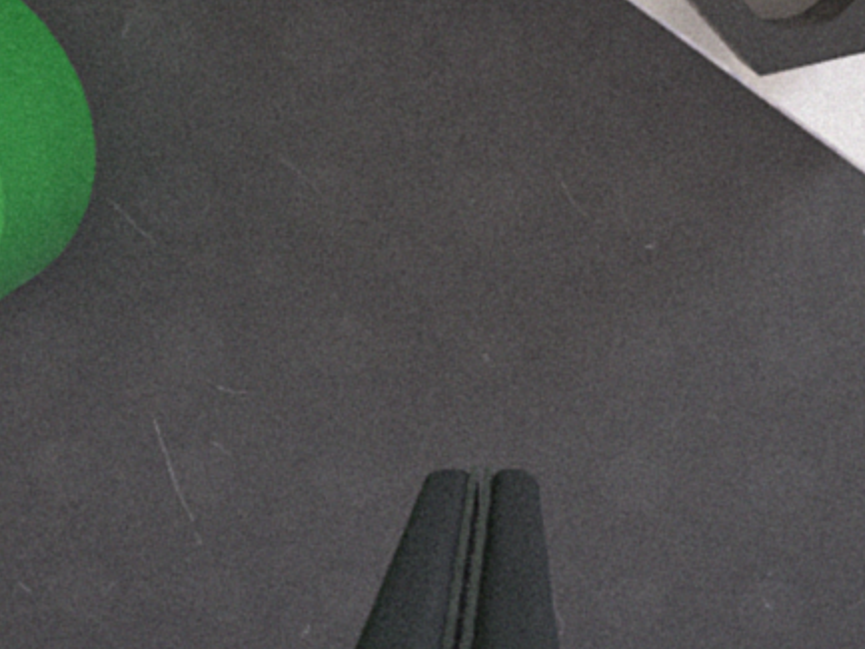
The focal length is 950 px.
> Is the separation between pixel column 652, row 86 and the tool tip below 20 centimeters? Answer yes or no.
yes
